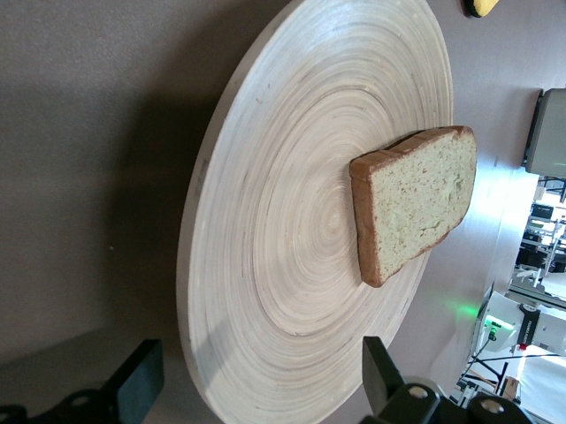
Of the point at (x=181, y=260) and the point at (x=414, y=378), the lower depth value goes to the point at (x=181, y=260).
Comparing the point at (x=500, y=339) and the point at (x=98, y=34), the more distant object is the point at (x=500, y=339).
